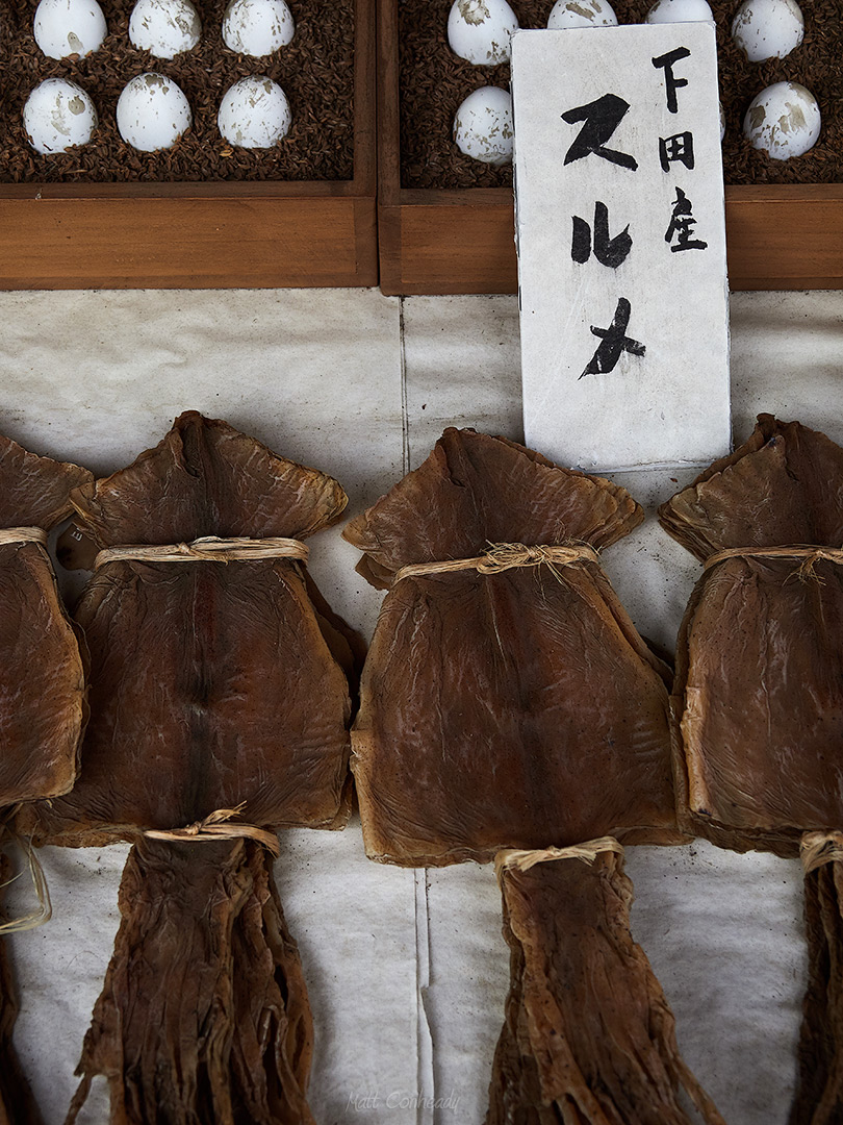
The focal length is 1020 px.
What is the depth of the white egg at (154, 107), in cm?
63.4
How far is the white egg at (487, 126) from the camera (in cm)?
63.8
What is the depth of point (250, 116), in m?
0.636
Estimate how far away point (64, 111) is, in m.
0.632
